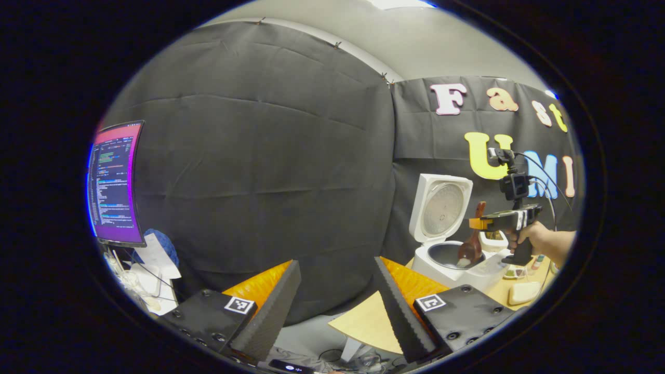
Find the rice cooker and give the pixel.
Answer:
(451, 259)

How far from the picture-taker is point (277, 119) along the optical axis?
2.048 ft

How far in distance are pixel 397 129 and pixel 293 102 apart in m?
0.891

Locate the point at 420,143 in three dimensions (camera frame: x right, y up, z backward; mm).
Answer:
(633, 377, -1053)

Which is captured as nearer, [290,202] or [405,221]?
[290,202]

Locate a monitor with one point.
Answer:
(111, 182)

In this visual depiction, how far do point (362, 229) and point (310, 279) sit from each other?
494mm

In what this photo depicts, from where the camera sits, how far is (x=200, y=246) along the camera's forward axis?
1.523 ft

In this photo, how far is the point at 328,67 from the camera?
773mm

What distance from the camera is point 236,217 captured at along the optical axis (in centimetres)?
56.8

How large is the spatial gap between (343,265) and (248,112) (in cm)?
108.0

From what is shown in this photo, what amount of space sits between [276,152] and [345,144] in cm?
42.7

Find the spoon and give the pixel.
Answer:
[470, 244]

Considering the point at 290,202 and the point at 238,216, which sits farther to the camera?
the point at 290,202

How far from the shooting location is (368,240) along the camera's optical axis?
110.1cm

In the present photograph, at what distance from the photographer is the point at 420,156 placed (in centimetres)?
105.4

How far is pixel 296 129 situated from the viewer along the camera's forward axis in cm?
70.2

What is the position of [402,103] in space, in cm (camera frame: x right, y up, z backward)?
(58.5, 83.5, -115.5)

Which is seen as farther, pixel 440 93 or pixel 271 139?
pixel 440 93

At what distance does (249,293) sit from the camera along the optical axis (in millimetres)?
80

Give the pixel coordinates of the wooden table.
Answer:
(363, 322)
